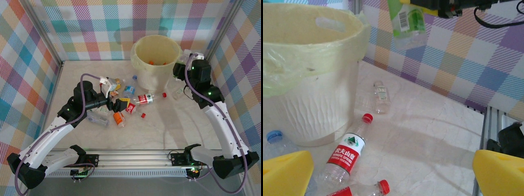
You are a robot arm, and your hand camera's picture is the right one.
### how much do we shift the wrist sideways to center the fingers on the red-label bottle at x=345, y=155
I need it in centimetres. Roughly is fine. Digits only. Positive means right.
-11

### What's the along-axis gap between the gripper tips and the bin at x=308, y=98, in centimetres? Roughly is fine. Digits only.
22

### How far in the gripper's pointing direction does the red-label bottle at x=345, y=155 lie beyond the fingertips, in centimetres? Roughly is fine. Digits only.
21

### Does reaching the bin at x=308, y=98 mean moving the hand left or right?
left

